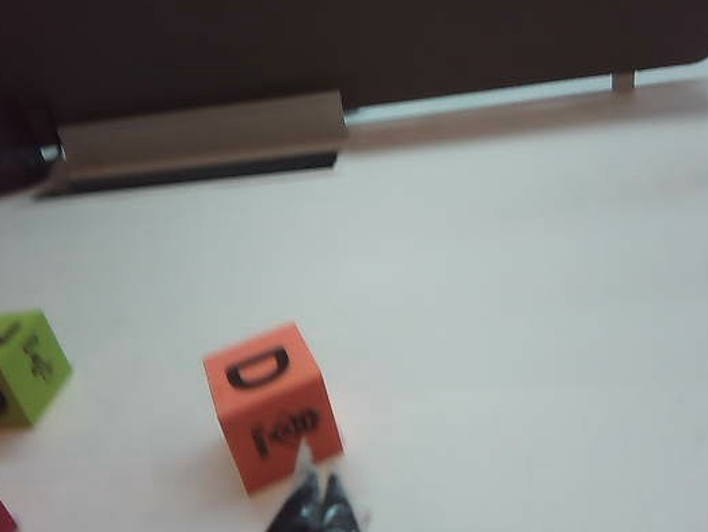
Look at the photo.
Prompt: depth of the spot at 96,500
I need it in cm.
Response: About 32.8cm

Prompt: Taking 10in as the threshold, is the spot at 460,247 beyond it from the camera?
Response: Yes

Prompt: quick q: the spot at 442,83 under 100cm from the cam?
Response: Yes

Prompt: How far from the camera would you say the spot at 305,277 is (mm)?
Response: About 476mm

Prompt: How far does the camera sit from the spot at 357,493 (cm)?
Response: About 29.7cm

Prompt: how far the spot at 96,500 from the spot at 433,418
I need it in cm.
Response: About 17.8cm

